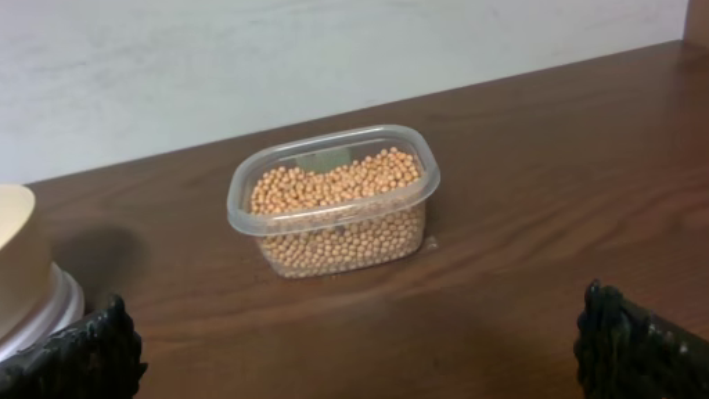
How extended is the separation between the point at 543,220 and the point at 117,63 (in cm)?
50.9

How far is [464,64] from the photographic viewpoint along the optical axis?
612 millimetres

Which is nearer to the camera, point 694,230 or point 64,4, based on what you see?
point 694,230

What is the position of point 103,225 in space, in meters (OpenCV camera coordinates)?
(-0.272, 0.028, 0.482)

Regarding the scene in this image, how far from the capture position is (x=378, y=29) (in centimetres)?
56.9

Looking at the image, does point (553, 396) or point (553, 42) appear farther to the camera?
point (553, 42)

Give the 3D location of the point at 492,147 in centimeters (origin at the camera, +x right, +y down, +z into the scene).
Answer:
(14.7, -5.6, 47.9)

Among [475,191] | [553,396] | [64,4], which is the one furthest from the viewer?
[64,4]

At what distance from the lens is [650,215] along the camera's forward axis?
0.354 meters

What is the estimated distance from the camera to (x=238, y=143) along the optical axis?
1.957 ft

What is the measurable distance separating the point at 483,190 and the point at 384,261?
129 millimetres

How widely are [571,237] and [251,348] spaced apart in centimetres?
25.1

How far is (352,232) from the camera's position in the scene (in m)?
0.319

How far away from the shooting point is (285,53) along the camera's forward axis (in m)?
0.564

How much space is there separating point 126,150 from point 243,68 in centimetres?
19.5

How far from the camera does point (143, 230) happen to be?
1.502 feet

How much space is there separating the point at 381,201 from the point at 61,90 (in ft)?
1.537

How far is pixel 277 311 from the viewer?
0.336m

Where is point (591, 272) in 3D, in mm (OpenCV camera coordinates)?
(165, 50, 316)

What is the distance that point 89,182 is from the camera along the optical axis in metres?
0.578

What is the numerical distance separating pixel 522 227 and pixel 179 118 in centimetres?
44.7

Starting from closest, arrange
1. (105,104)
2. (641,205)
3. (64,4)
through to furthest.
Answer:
(641,205)
(64,4)
(105,104)

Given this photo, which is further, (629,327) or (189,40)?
(189,40)
